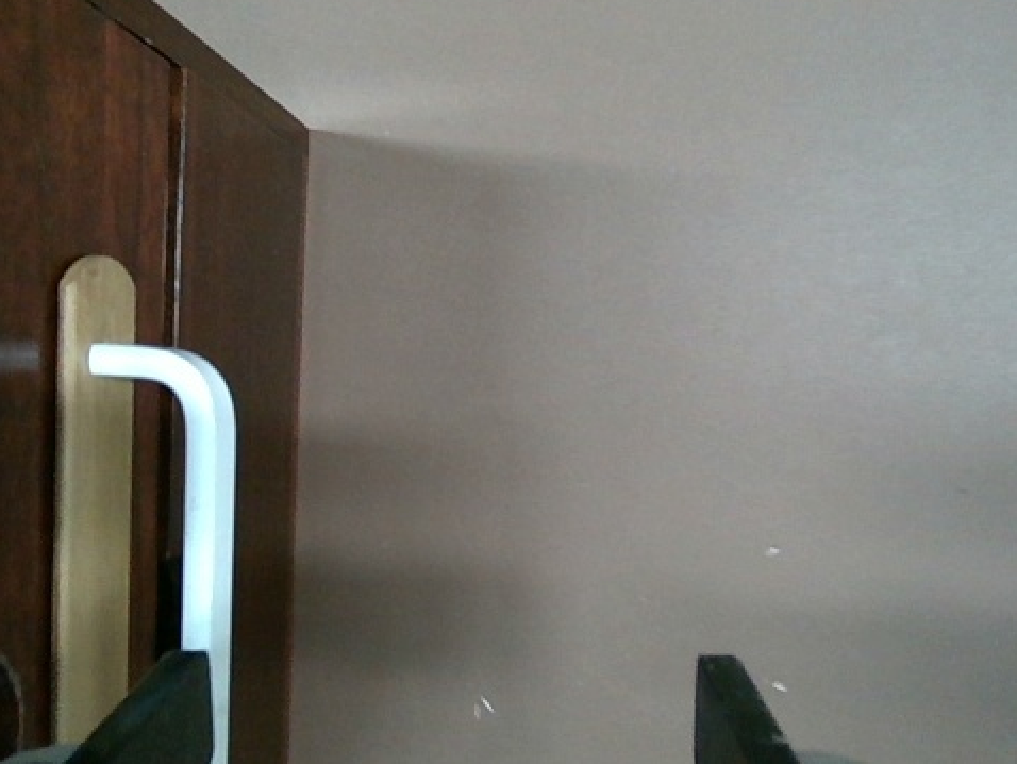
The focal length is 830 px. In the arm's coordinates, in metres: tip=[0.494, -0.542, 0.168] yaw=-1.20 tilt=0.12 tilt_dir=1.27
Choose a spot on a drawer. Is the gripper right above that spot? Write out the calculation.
Drawer: pixel (43, 356)
Spot straight below the gripper: (521, 530)
Error right in the image ≈ -0.092 m
Error up in the image ≈ 0.070 m
Image right, in the arm's axes = (cos(yaw), sin(yaw)) = (cos(-1.20), sin(-1.20)) = (0.362, -0.932)
Image up, in the arm's axes = (-sin(yaw), cos(yaw)) = (0.932, 0.362)
Move = error right × image right + error up × image up = -0.092 × (0.362, -0.932) + 0.070 × (0.932, 0.362) = (0.032, 0.111) m
New position = tip + move = (0.494, -0.542) + (0.032, 0.111) = (0.526, -0.431) m
Length of the move = √(0.032² + 0.111²) = 0.116 m
Lined up (within 0.02 m)? 0.116 ≥ 0.02, so no
